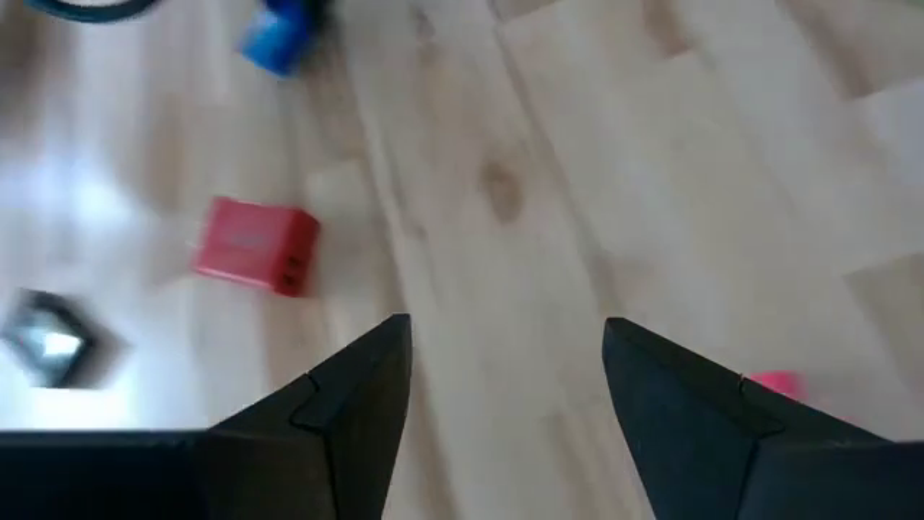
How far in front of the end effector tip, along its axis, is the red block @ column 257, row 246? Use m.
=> Approximately 0.134 m.
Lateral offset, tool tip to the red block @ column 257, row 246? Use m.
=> Around 0.118 m to the left.
